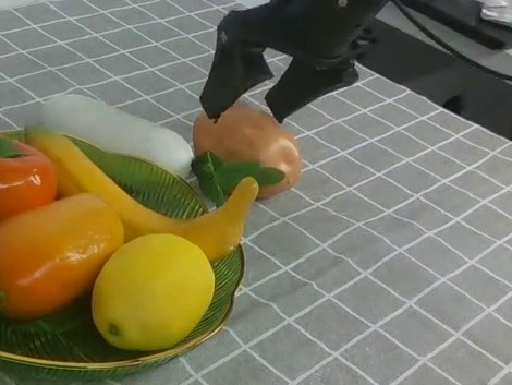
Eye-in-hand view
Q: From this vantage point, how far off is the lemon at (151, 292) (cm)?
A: about 57.9 cm
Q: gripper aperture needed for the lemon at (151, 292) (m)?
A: about 0.081 m
